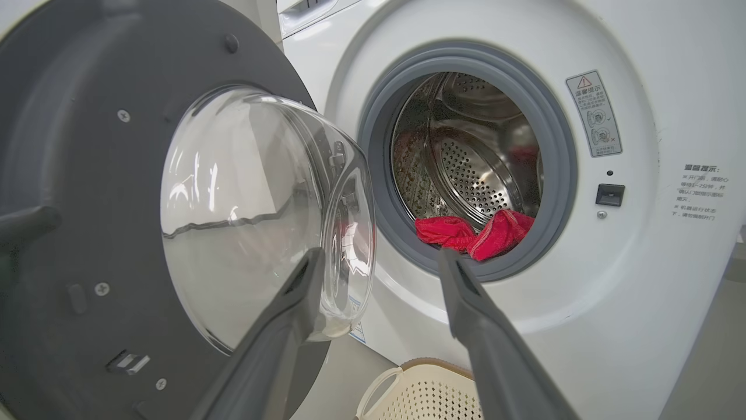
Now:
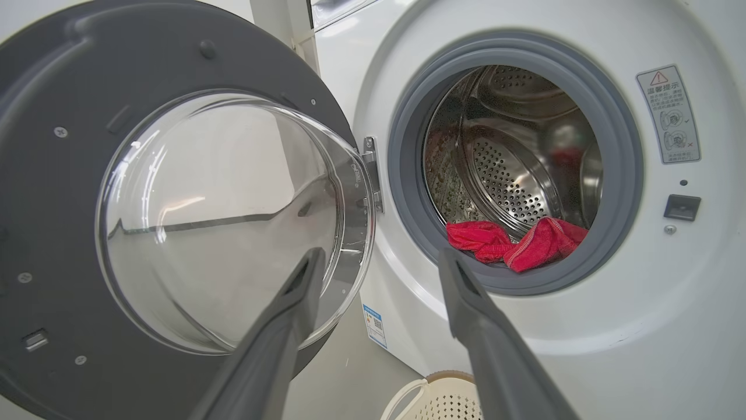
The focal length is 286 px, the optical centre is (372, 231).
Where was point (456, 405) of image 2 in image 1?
[430, 390]
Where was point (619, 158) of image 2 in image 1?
[555, 153]
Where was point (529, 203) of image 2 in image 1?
[494, 198]
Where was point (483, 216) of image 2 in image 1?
[452, 212]
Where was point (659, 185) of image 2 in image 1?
[590, 176]
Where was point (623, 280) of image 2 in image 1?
[566, 262]
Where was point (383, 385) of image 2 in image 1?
[362, 378]
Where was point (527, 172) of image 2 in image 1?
[490, 170]
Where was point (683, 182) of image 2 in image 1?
[609, 172]
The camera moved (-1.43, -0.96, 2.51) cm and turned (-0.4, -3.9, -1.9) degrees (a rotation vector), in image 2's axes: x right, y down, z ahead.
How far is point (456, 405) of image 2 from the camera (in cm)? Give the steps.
In image 1: (430, 390)
Lens distortion: small
Corrected for the turn = (430, 390) rotated by (0.4, 3.9, 1.9) degrees = (445, 392)
Shift in y = 392 - 405 = -13 px
Pixels from centre = 392 - 231 = 161 px
Depth = (focal length × move down - pixels from centre × move ahead) / shift = (286 × (-0.96) - 161 × 2.51) / (-13) = (-274.56 - 404.11) / (-13) = -678.67 / (-13) = 52.2 cm
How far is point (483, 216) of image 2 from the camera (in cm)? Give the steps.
In image 1: (452, 212)
Lens distortion: small
Corrected for the turn = (452, 212) rotated by (0.4, 3.9, 1.9) degrees = (474, 213)
Shift in x = 474 - 483 = -9 px, too small to triangulate
Depth by eye ≈ 78.0 cm
